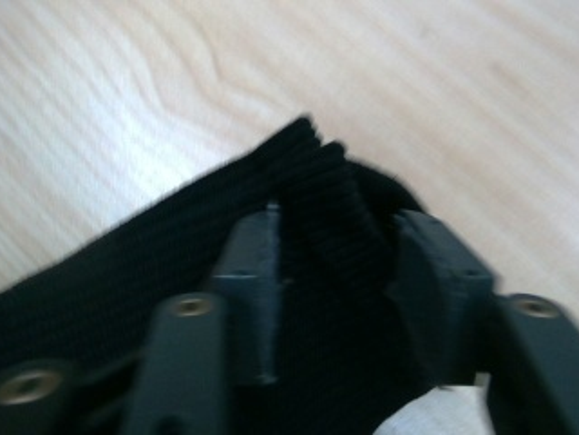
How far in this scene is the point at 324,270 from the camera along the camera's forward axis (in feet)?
0.337

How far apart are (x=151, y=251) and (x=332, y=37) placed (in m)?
0.130

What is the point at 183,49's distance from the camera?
162 mm

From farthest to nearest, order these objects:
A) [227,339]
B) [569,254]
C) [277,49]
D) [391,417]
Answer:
[277,49] → [569,254] → [391,417] → [227,339]

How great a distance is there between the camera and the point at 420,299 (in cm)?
8.2

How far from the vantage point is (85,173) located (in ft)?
0.438

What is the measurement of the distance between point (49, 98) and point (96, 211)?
0.050 m

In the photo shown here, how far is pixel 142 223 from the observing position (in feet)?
0.330

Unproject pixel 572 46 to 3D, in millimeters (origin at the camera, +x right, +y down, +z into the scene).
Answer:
(148, -89, 198)

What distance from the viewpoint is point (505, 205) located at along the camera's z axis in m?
0.150

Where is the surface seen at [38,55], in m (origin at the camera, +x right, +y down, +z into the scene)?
(-0.095, -0.062, 0.152)

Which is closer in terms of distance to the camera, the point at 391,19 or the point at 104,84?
the point at 104,84

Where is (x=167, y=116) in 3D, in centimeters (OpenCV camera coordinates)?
(-4.5, -3.7, 14.7)

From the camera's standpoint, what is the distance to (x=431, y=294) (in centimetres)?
7.7

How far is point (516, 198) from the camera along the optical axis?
152 millimetres

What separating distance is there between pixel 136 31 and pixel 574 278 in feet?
0.642

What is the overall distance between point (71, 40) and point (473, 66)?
17.4 centimetres

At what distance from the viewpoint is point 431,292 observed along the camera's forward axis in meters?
0.077

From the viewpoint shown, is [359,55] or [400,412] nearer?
[400,412]

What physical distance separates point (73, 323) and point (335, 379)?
62 millimetres

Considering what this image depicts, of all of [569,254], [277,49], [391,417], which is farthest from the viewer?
[277,49]

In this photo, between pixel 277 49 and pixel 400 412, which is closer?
pixel 400 412

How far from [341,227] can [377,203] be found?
18 mm
